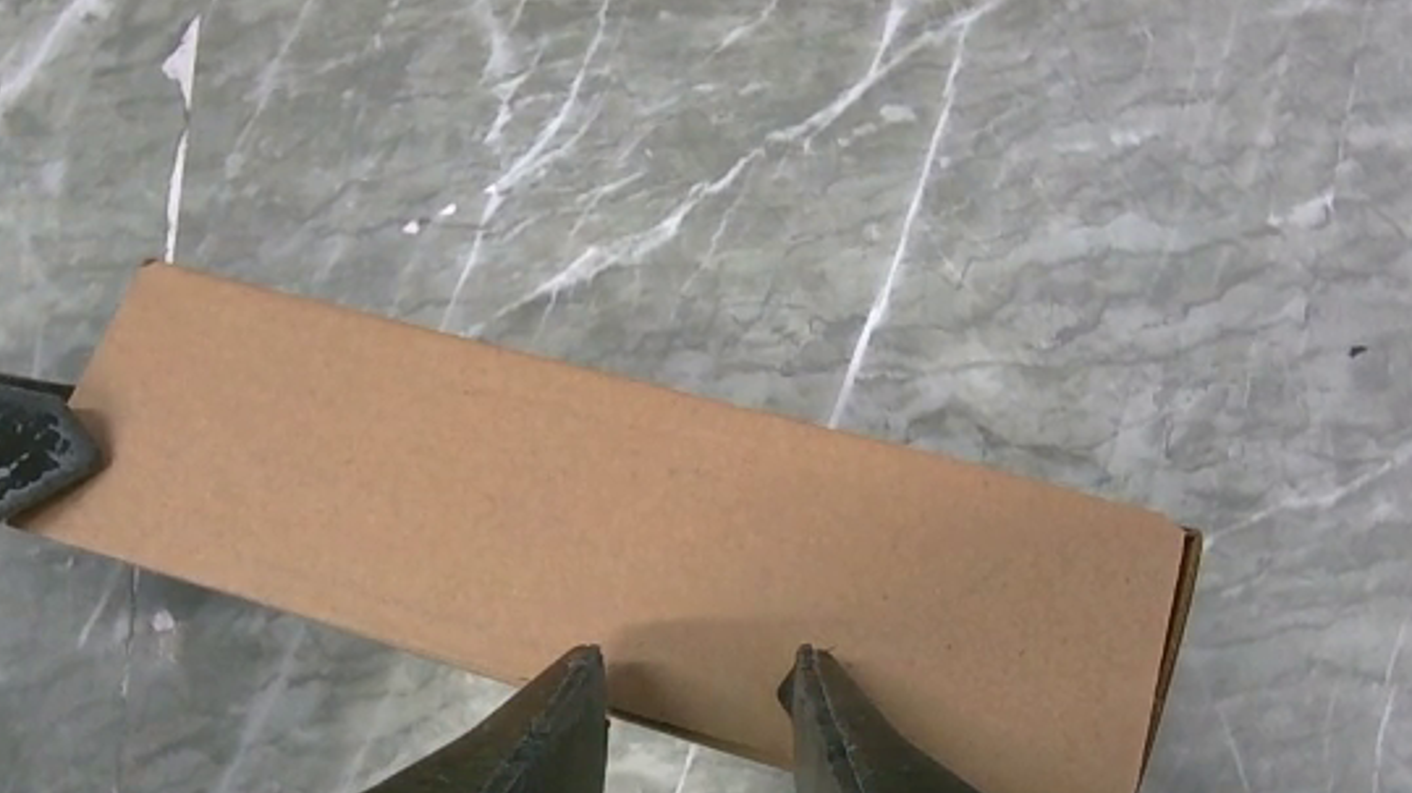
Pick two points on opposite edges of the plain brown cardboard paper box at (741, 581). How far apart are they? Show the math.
True size ≈ 17.6 cm
Opposite edges: (84, 414), (1163, 688)
Apparent size = sqrt((1163 - 84)^2 + (688 - 414)^2) = 1113 px
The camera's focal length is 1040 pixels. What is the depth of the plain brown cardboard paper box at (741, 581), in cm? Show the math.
Depth = focal length * true size / apparent size = 1040 * 17.6 / 1113 = 16.4 cm
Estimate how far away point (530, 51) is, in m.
0.283
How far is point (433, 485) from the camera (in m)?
0.163
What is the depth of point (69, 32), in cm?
29.8
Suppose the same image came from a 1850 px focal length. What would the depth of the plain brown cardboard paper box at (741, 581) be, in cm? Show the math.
Depth = focal length * true size / apparent size = 1850 * 17.6 / 1113 = 29.3 cm
